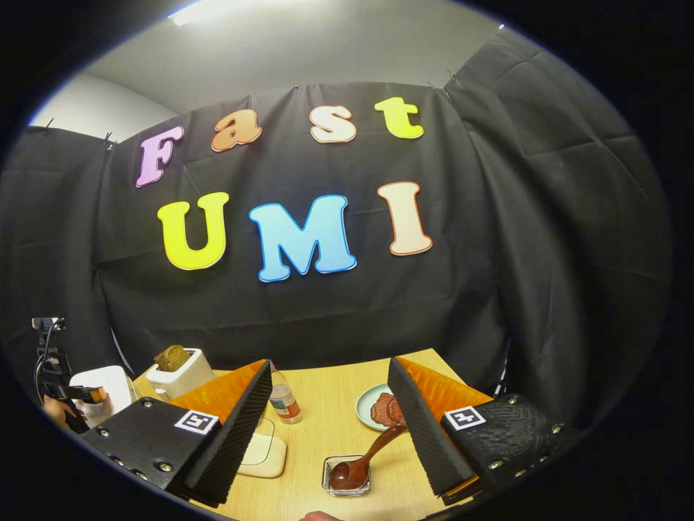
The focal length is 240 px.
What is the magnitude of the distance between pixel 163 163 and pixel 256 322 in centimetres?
89.5

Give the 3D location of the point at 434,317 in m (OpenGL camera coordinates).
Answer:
(0.329, -0.235, -0.801)

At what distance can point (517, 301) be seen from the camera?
665 millimetres

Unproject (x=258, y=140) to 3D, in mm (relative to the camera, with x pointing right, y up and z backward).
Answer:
(-343, 549, -773)

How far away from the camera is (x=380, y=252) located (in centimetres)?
81.1

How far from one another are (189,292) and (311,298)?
48.1 cm

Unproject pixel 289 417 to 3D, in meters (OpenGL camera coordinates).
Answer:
(-0.125, -0.419, -0.417)

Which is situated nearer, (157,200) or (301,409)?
(301,409)

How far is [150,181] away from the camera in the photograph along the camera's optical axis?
2.240 ft

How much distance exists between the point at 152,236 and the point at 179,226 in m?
0.145

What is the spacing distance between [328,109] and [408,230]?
2.249 feet

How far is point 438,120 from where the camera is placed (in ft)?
2.770

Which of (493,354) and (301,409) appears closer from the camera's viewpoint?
(301,409)

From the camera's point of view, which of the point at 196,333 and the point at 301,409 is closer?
the point at 301,409

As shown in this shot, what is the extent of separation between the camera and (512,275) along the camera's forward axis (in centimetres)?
69.6

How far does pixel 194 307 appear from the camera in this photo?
747 millimetres

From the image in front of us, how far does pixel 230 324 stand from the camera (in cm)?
77.0

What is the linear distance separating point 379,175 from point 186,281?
0.871m

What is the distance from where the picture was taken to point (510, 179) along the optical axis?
2.298ft

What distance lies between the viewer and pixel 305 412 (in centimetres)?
47.1

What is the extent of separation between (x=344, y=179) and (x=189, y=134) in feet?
2.509
